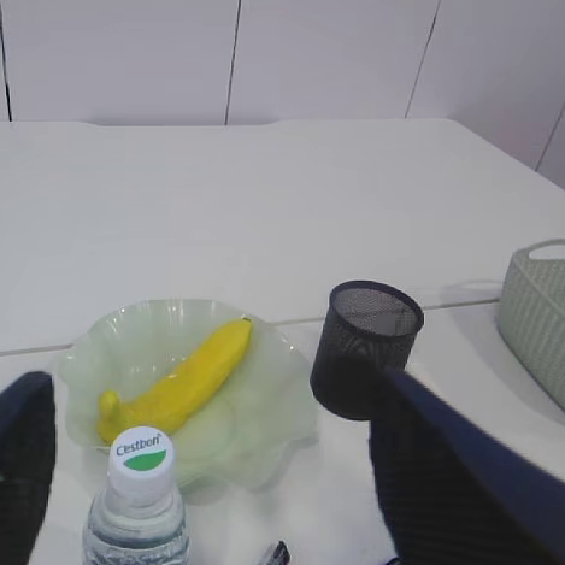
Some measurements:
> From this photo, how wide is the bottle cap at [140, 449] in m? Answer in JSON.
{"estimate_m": 0.031}
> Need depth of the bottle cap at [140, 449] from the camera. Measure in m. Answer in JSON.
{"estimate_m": 0.293}
